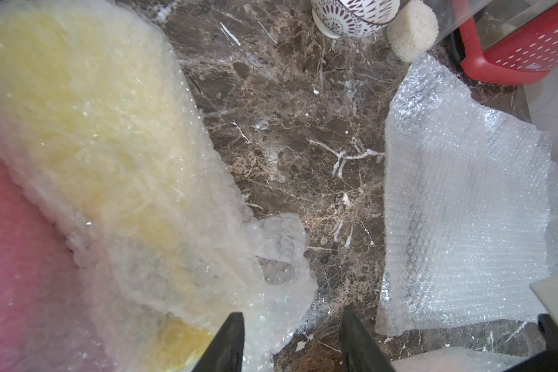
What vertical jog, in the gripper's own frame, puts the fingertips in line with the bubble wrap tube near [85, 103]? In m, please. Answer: 0.079 meters up
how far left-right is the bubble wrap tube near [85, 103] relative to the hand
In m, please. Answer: 0.090 meters left
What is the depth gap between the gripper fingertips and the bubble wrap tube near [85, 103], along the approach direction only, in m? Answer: 0.043 meters
